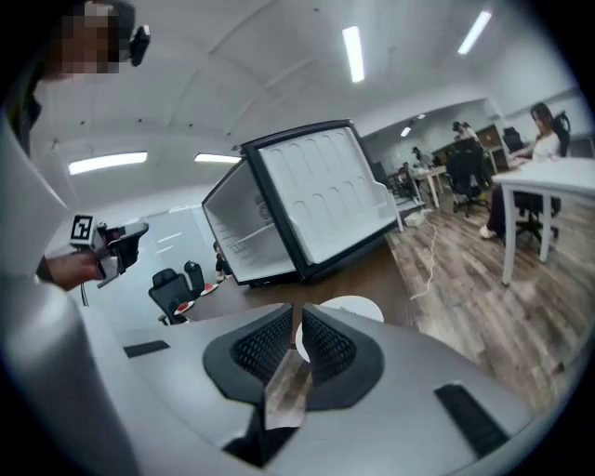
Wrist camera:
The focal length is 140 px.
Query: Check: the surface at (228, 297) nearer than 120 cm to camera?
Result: Yes.
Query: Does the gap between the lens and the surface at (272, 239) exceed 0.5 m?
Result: Yes.
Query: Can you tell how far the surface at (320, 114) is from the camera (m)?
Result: 2.883 m.
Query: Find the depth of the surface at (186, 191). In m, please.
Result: 2.957 m.
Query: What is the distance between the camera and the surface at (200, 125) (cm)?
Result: 224.5 cm.
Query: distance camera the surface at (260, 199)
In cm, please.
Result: 70.7 cm.
